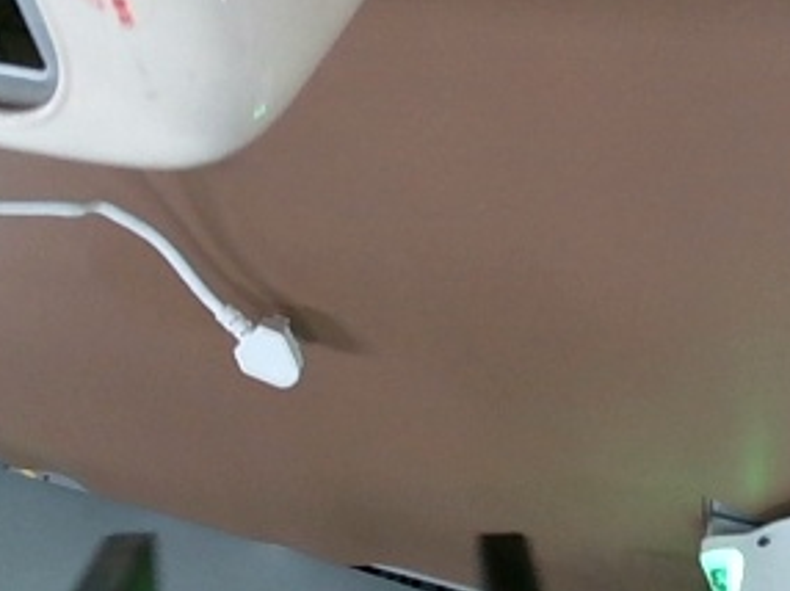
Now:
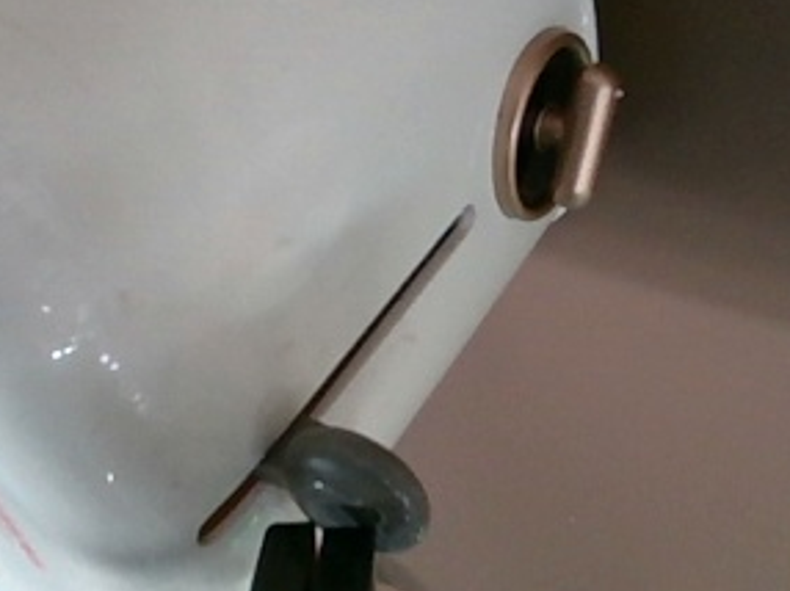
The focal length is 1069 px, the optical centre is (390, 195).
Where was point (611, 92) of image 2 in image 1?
out of view
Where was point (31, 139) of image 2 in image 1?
out of view
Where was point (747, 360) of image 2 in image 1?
out of view
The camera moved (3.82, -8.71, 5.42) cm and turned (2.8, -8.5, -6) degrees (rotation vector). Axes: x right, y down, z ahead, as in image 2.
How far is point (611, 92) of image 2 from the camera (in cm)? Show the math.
In image 1: out of view, so can't triangulate
Depth by eye ≈ 21.0 cm
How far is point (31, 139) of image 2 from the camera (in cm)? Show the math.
In image 1: out of view, so can't triangulate
Depth by eye ≈ 14.2 cm
